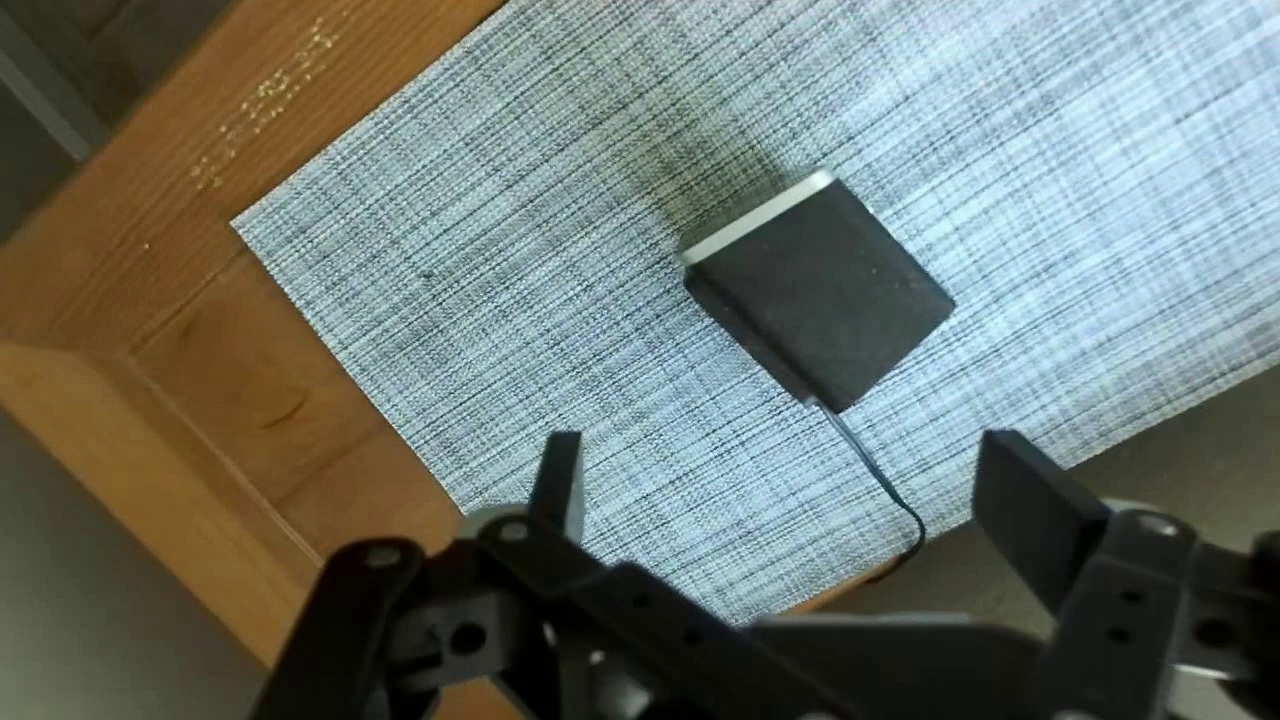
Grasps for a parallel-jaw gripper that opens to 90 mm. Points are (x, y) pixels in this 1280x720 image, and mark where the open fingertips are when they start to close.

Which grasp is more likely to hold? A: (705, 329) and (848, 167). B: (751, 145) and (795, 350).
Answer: A

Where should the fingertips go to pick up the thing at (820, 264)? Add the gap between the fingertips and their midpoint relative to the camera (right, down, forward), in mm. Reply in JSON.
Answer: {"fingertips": [[749, 369], [886, 205]], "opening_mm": 90, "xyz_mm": [73, -32, 315]}

